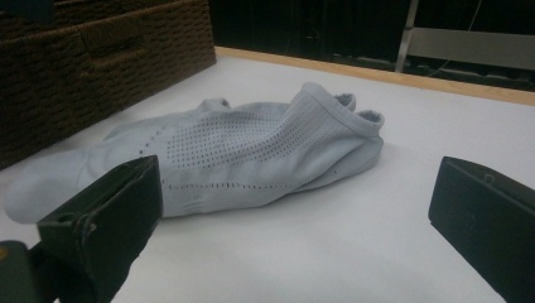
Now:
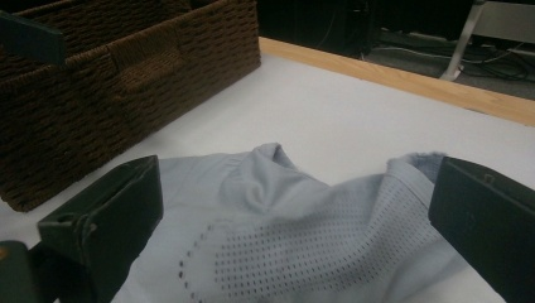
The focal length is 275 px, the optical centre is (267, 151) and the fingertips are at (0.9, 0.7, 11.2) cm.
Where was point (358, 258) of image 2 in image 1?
[274, 135]
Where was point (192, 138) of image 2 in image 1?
[155, 111]
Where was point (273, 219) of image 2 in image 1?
[210, 112]
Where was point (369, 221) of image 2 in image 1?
[283, 116]
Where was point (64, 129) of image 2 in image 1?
[36, 96]
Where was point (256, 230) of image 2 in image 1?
[199, 121]
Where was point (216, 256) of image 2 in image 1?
[168, 143]
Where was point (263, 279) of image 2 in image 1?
[204, 154]
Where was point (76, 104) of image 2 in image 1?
[48, 74]
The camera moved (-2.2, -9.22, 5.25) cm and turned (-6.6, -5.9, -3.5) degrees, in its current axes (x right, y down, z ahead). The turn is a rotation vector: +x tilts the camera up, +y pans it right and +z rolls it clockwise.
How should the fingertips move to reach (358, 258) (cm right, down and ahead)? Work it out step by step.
Same point in image 1: (274, 135)
Lens distortion: small
Without the rotation = (274, 135) rotated by (6.6, 5.9, 3.5) degrees = (305, 104)
Shift in y = 104 - 258 = -154 px
Pixels from centre = 104 - 151 = -47 px
Depth = (focal length · move down - pixels from centre · move ahead) / shift = (275 · (-9.22) - (-47) · 5.25) / (-154) = (-2535.5 - (-246.75)) / (-154) = -2288.75 / (-154) = 14.9 cm
Right of the camera = (x - centre x) · depth / focal length = (358 - 267) · 14.9 / 275 = 4.9 cm
Down from the camera = (y - centre y) · depth / focal length = (258 - 151) · 14.9 / 275 = 5.8 cm
From the fingertips = (right, down, depth) - fingertips = (4.9, 5.8, 14.9) - (0.9, 0.7, 11.2) = (4.0, 5.1, 3.7) cm
Between the fingers? no
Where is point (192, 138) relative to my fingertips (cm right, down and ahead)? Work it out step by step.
Same point in image 1: (155, 111)
Lens distortion: small
Without the rotation = (155, 111) rotated by (6.6, 5.9, 3.5) degrees = (188, 74)
Shift in y = 74 - 138 = -64 px
Pixels from centre = 74 - 151 = -77 px
Depth = (focal length · move down - pixels from centre · move ahead) / shift = (275 · (-9.22) - (-77) · 5.25) / (-64) = (-2535.5 - (-404.25)) / (-64) = -2131.25 / (-64) = 33.3 cm
Right of the camera = (x - centre x) · depth / focal length = (192 - 267) · 33.3 / 275 = -9.1 cm
Down from the camera = (y - centre y) · depth / focal length = (138 - 151) · 33.3 / 275 = -1.6 cm
From the fingertips = (right, down, depth) - fingertips = (-9.1, -1.6, 33.3) - (0.9, 0.7, 11.2) = (-10.0, -2.3, 22.1) cm
Between the fingers? no
